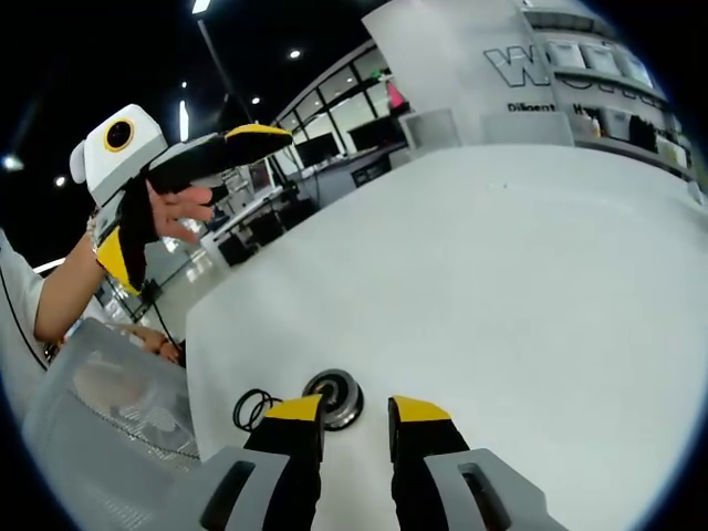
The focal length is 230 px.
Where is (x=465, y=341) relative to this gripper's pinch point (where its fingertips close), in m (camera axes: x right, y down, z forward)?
(0.077, -0.018, 0.033)

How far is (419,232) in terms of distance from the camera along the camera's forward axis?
0.322 m

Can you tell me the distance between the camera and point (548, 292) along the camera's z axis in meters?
0.152

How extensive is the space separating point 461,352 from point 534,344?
0.057 metres

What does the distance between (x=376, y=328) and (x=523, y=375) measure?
131 millimetres

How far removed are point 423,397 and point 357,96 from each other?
12.645ft

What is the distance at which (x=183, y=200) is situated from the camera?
15.7cm

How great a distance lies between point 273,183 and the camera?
0.628 meters

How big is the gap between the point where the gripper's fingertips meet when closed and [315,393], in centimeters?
4.2

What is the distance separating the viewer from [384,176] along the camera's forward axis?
30.19 inches

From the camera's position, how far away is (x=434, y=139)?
4.751 ft

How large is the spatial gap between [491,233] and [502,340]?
161 millimetres

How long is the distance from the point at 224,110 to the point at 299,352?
0.628m

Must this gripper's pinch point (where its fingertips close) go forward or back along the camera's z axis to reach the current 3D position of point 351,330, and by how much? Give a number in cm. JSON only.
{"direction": "forward", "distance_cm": 9.1}

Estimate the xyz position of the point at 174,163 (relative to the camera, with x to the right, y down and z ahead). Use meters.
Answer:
(-0.140, -0.092, 0.121)

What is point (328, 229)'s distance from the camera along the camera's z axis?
49.4 cm

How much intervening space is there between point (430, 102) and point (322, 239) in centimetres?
224.6

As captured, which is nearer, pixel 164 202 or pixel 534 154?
pixel 164 202

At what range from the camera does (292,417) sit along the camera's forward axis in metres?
0.081

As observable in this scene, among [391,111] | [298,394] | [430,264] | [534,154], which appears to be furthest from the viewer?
[391,111]

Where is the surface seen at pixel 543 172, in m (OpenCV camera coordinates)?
(0.417, -0.248, 0.352)

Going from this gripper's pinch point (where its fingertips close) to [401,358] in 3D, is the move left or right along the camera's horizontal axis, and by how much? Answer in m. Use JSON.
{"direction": "right", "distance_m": 0.030}

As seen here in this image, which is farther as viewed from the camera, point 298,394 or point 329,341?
point 329,341

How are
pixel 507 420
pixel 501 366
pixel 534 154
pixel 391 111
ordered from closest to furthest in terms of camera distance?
pixel 507 420 → pixel 501 366 → pixel 534 154 → pixel 391 111

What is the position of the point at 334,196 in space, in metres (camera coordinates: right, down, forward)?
(-0.219, -0.866, 2.225)

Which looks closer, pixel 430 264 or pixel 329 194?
pixel 430 264

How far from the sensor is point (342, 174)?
1.992 meters
